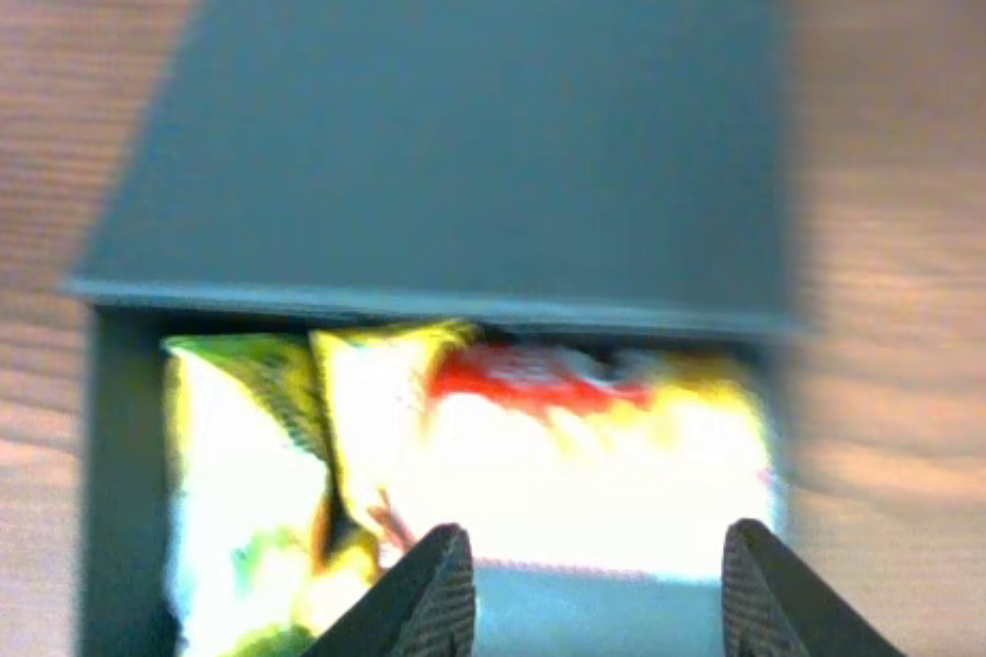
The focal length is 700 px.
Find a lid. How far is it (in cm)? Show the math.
Pixel: (464, 129)
Edge pixels: (141, 135), (780, 135)
Size in the image = 780 - 141 = 639 px
True size ~ 19.4 cm
Depth = focal length * true size / size in the image = 700 * 19.4 / 639 = 21.3 cm
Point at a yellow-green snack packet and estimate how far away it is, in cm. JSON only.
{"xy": [242, 406], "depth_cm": 22.1}
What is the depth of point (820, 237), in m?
0.257
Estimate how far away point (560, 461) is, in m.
0.192
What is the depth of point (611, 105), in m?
0.210
